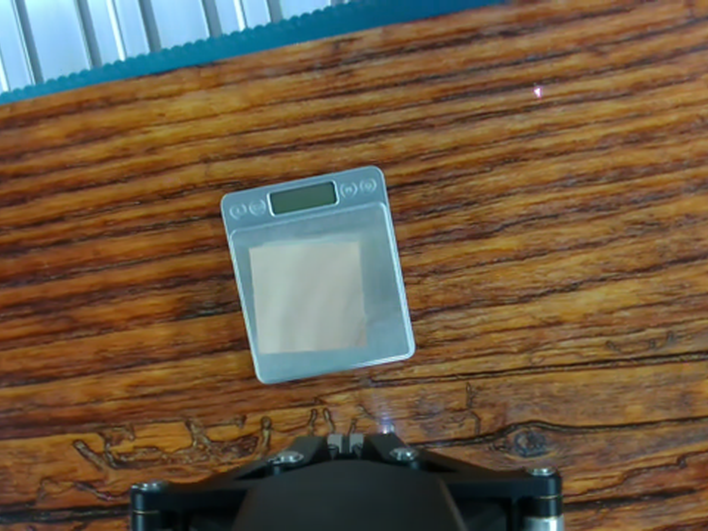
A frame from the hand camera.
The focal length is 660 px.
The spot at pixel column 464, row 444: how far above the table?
0.0 inches
